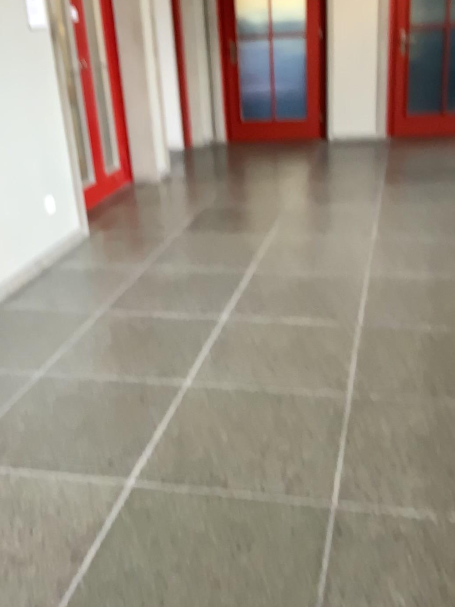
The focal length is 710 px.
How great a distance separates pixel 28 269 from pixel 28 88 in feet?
3.60

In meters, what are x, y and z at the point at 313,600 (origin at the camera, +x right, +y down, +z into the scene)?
(0.23, 0.80, 1.93)

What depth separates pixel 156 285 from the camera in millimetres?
4156

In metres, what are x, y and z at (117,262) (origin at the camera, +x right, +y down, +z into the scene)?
(-0.71, -0.26, 4.57)

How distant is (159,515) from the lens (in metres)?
2.28

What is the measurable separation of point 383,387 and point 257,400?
523 mm

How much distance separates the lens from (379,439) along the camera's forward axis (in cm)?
260

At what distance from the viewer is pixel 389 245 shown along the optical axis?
4.51 metres

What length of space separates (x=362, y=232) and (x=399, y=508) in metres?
2.79

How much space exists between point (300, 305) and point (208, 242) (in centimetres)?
122

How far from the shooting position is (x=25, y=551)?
2.17 m

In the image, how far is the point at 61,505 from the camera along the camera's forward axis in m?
2.35

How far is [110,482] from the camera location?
2.45 metres

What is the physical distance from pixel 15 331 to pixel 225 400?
136 cm

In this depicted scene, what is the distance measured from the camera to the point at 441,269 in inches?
162

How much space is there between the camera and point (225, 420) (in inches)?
109

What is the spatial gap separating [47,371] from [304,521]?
1.52 meters

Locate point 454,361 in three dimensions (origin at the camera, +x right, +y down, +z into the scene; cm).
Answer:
(100, 25, 310)
